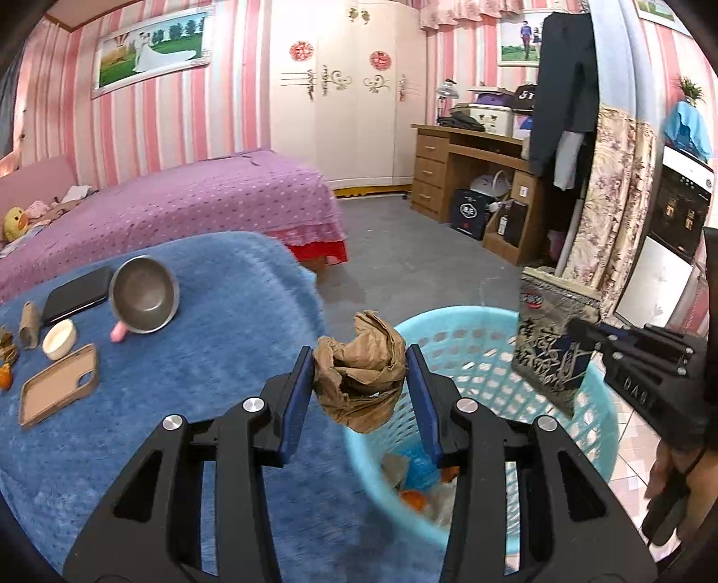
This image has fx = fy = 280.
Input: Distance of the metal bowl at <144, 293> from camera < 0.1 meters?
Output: No.
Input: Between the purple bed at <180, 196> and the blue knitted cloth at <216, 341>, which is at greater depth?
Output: The purple bed.
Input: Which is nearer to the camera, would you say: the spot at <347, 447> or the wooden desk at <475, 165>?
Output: The spot at <347, 447>.
